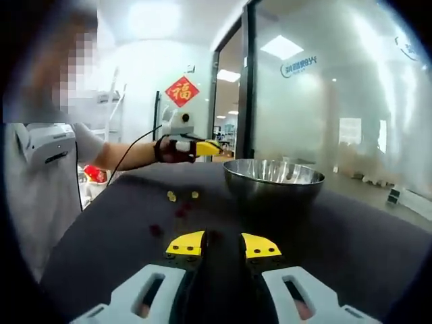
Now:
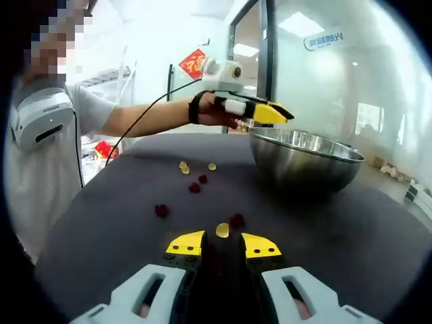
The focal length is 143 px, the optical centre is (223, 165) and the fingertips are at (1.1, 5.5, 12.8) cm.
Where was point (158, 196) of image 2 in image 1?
[150, 220]
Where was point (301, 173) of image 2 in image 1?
[267, 199]
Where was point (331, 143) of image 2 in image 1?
[298, 167]
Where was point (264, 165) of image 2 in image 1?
[237, 193]
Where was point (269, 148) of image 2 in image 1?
[239, 180]
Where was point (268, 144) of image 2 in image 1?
[237, 176]
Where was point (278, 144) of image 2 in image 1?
[244, 178]
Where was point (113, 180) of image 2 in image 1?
[110, 206]
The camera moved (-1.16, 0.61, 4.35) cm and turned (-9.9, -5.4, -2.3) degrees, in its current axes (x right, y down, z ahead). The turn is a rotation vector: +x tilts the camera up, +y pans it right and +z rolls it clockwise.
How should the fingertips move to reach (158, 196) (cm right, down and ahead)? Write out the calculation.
In image 1: (150, 220)
Lens distortion: too large to triangulate
Depth ~ 17.9 cm
Right of the camera ~ -8.9 cm
Down from the camera ~ 4.3 cm
Offset = (right, down, depth) - fingertips = (-8.9, 4.3, 17.9) - (1.1, 5.5, 12.8) = (-10.0, -1.2, 5.1) cm
Between the fingers? no
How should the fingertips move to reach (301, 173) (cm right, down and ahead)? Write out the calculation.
In image 1: (267, 199)
Lens distortion: too large to triangulate
Depth ~ 13.9 cm
Right of the camera ~ 8.5 cm
Down from the camera ~ 0.9 cm
Offset = (right, down, depth) - fingertips = (8.5, 0.9, 13.9) - (1.1, 5.5, 12.8) = (7.4, -4.6, 1.1) cm
Between the fingers? no
